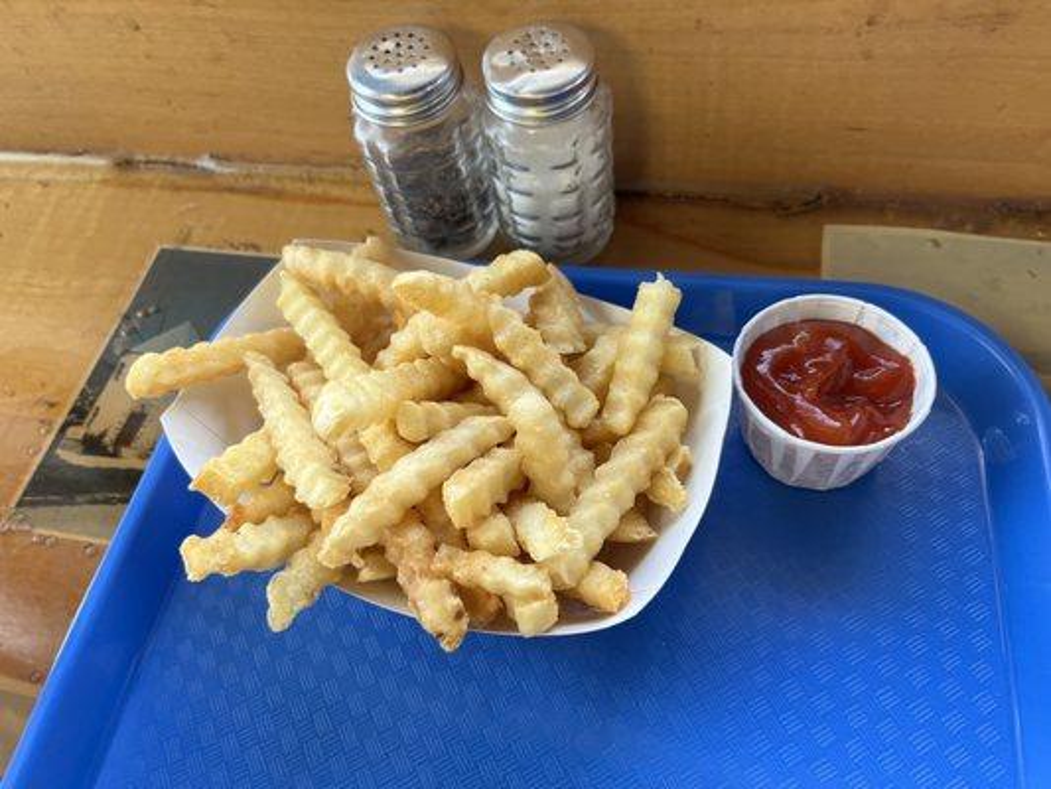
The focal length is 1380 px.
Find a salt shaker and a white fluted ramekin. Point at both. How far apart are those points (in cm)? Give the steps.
Salt shaker: pixel (551, 141), depth ≈ 50.4 cm
White fluted ramekin: pixel (815, 454), depth ≈ 45.3 cm
Difference in the image plane ≈ 14.1 cm
Depth difference = 50.4 - 45.3 = 5.1 cm
Distance = √(difference in the image plane² + depth difference²) = √(14.1² + 5.1²) = 15.0 cm
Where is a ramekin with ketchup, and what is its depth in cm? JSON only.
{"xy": [829, 387], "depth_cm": 45.9}
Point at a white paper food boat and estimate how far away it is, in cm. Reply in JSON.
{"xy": [643, 565], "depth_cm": 43.3}
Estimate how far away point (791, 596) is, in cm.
46.5
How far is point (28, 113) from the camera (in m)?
0.661
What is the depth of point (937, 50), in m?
0.496
